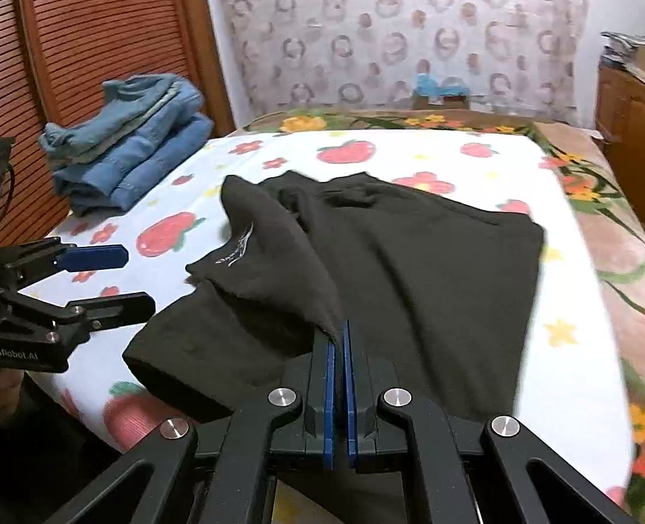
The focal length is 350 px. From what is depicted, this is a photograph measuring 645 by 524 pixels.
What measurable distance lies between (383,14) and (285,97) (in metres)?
0.857

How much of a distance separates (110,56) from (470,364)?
48.34 inches

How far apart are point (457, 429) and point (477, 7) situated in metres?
2.141

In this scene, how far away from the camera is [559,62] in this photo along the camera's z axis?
1425mm

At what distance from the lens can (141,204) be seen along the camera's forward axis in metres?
0.439

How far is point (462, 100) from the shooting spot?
5.452ft

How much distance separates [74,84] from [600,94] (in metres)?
2.473

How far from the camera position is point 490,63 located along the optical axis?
1611 mm

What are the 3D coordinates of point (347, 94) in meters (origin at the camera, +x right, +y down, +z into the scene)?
(0.149, -1.038, 2.035)

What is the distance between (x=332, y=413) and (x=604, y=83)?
2.262m

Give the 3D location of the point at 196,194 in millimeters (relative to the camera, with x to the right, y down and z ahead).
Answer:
(-161, -85, 430)

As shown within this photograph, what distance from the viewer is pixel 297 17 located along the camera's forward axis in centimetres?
179.3

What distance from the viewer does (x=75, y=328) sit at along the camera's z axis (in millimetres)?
152

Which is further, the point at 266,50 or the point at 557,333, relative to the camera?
the point at 266,50

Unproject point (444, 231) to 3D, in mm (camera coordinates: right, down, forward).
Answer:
(100, -25, 280)

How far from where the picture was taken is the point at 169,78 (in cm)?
48.5

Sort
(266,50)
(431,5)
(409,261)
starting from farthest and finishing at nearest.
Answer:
(266,50) > (431,5) > (409,261)

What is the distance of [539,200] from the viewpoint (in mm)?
311

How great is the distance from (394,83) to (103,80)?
1.615 metres

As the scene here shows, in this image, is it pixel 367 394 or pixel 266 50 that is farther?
pixel 266 50

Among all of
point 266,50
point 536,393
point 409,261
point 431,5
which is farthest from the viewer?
point 266,50

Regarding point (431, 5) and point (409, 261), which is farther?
point (431, 5)

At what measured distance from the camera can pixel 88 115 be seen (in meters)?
0.824
